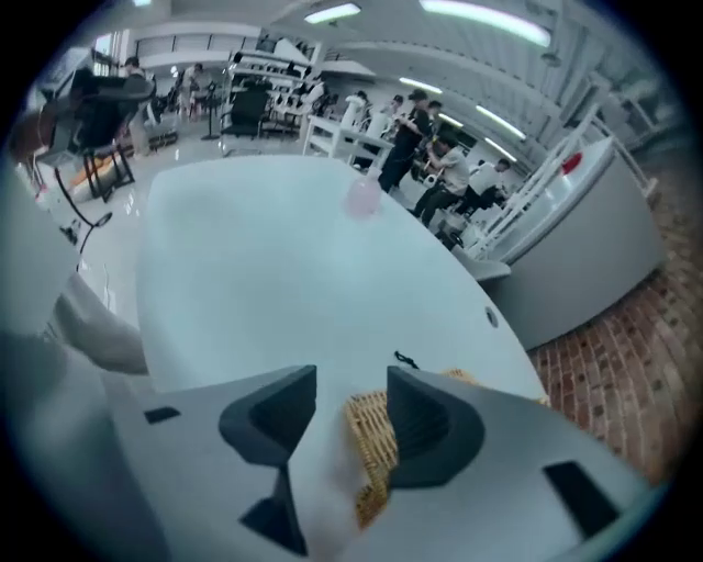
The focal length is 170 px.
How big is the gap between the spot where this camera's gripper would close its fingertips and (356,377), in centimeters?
8.4

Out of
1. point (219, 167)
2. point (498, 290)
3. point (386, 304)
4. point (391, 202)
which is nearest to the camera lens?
point (386, 304)

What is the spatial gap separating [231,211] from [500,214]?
90.75 inches

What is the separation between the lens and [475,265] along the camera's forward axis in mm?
657

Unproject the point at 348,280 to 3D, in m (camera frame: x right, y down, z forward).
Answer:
(-0.006, -0.003, 0.247)

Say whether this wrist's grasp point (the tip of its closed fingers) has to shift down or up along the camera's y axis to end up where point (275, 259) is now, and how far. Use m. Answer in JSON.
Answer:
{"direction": "up", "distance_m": 0.086}

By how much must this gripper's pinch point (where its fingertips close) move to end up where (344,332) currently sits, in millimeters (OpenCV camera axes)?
(-3, 8, 92)

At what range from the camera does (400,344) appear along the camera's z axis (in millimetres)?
215

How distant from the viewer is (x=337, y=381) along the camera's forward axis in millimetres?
162

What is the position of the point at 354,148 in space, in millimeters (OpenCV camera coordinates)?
(17, -1539, 1597)

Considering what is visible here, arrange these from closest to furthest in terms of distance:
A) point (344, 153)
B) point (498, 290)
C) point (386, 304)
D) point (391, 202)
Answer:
point (386, 304) < point (391, 202) < point (498, 290) < point (344, 153)

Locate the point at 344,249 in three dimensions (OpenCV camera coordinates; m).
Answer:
(-0.014, -0.057, 0.282)

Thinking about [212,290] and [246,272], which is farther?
[246,272]

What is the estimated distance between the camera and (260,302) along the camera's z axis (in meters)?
0.179

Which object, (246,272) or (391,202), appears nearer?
(246,272)

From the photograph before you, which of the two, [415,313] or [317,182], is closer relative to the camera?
[415,313]

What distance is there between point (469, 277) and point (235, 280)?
0.511 m

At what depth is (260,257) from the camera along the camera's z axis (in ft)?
0.699

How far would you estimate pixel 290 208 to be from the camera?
0.973 feet

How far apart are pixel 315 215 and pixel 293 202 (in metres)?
0.057

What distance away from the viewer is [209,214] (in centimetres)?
21.6

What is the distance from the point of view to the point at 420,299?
0.914ft

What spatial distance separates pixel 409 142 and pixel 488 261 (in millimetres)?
1796

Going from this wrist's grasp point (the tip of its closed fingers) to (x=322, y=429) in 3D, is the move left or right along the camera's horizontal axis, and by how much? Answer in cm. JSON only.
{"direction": "left", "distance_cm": 2.2}

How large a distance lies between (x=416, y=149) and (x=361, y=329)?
235.8 cm

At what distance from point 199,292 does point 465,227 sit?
8.790ft

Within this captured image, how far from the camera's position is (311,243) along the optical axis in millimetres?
265
